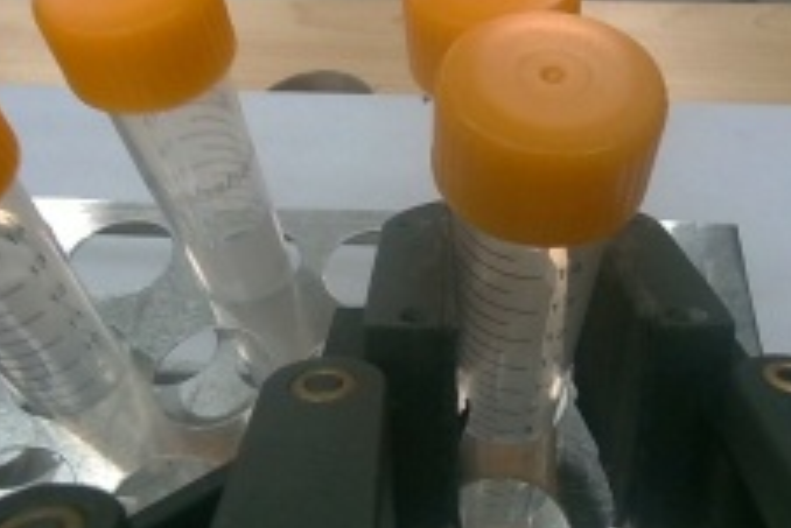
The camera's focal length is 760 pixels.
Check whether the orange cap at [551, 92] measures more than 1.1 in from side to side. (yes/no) No.
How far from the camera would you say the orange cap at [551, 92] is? 0.057 m.
